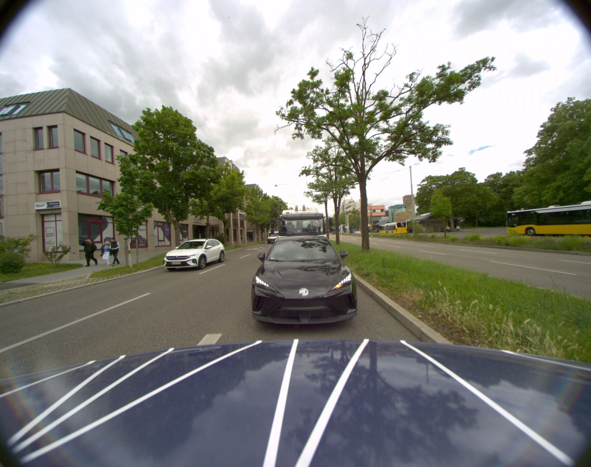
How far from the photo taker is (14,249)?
40.4ft

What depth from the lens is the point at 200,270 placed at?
10284mm

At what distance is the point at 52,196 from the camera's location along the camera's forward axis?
15.6 metres

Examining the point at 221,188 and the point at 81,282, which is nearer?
the point at 81,282

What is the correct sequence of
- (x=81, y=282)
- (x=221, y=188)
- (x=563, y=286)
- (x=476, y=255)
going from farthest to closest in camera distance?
(x=221, y=188), (x=476, y=255), (x=81, y=282), (x=563, y=286)

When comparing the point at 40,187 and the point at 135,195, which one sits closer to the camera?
the point at 135,195

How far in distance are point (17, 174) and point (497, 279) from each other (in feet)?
97.4

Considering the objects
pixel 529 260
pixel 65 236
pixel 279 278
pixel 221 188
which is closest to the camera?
pixel 279 278

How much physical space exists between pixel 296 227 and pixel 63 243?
60.2 feet

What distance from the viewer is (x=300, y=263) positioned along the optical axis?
4.50m

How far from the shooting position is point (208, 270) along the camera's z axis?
34.7 ft

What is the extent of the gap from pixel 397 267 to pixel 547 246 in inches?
518

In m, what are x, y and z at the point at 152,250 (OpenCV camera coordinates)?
(-15.96, 1.56, 23.01)

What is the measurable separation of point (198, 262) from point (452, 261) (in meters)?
12.6

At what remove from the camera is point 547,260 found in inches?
401

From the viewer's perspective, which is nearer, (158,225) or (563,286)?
(563,286)

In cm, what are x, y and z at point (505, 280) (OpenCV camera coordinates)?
(642, 137, 639)

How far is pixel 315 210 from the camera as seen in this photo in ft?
39.0

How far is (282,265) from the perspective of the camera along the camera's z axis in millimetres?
5322

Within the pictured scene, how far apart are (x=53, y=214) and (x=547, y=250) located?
33.8m

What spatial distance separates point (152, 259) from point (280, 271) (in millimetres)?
15592

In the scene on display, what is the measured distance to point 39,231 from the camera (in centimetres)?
1568

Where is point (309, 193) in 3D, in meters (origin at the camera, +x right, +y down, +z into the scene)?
(1.30, -4.35, 21.38)
